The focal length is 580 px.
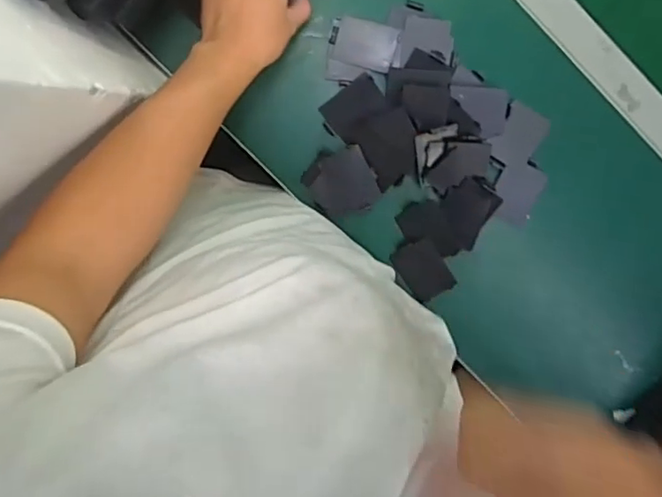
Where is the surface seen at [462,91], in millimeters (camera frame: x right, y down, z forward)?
(129, -156, 554)

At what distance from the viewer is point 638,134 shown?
0.598m

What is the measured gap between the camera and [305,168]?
58.2 cm

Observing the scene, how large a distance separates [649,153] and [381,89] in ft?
0.947

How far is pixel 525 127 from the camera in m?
0.575

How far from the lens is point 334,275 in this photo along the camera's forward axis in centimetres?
42.8

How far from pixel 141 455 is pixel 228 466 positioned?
0.038 metres

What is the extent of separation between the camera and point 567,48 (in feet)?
1.879

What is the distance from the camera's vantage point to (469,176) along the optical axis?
22.95 inches

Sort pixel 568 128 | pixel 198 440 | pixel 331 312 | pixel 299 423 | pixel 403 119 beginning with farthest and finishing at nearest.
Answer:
1. pixel 568 128
2. pixel 403 119
3. pixel 331 312
4. pixel 299 423
5. pixel 198 440

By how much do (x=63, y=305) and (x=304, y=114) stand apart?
0.314 m

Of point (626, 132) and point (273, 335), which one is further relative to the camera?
point (626, 132)

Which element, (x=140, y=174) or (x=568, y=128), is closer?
(x=140, y=174)

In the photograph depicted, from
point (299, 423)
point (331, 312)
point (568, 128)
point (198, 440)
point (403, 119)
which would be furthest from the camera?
point (568, 128)

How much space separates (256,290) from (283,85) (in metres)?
0.263

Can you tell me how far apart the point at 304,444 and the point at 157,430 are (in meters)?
0.070

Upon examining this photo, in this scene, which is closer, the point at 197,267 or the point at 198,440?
the point at 198,440

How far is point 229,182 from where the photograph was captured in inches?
23.59

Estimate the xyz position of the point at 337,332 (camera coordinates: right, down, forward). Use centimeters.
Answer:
(0.4, 5.2, 38.7)

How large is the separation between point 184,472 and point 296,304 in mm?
152

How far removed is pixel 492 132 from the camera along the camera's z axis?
22.79 inches

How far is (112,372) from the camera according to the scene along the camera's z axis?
29.6 cm

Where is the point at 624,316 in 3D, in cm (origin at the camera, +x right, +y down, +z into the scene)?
(31.7, 6.8, 64.9)
